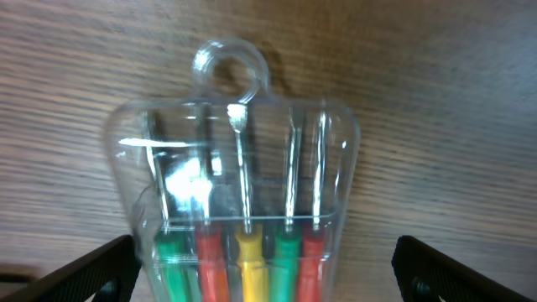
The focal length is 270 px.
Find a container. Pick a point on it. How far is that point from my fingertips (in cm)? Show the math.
Where the fingertips would meet: pixel (265, 248), depth: about 9.5 cm
Container: pixel (233, 164), depth: about 10.0 cm
Forward = object depth - fingertip depth = 10.0 - 9.5 = 0.5 cm
Right of the fingertips: about -1.2 cm
Down from the fingertips: about -2.9 cm
Straight-line distance = sqrt(forward^2 + right^2 + down^2) = sqrt(0.5^2 + (-1.2)^2 + (-2.9)^2) = 3.2 cm
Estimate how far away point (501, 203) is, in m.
0.112
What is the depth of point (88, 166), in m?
0.101
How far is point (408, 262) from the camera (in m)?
0.087
